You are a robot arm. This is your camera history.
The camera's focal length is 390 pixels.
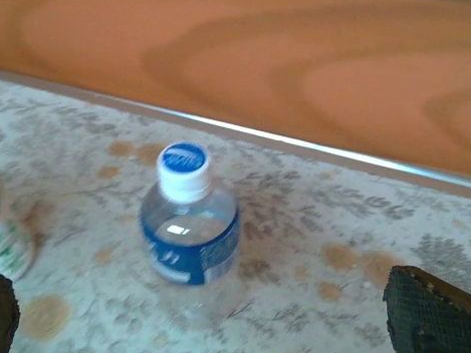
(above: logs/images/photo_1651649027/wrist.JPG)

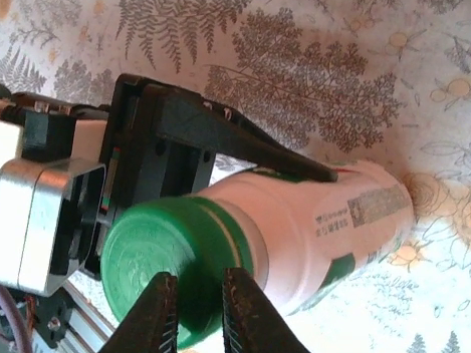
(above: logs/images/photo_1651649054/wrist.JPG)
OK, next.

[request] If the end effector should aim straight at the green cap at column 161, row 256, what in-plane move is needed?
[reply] Left by 1.0 centimeters and up by 0.5 centimeters.
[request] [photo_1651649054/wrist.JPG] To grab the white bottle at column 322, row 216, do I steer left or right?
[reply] Right.
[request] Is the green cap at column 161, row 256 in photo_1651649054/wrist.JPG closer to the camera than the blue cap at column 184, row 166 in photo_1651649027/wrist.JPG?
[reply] Yes.
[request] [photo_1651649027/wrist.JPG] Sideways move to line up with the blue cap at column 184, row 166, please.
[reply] Left by 0.7 centimeters.
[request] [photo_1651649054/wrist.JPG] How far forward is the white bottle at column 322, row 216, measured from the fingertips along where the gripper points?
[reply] Roughly 4.5 centimeters.
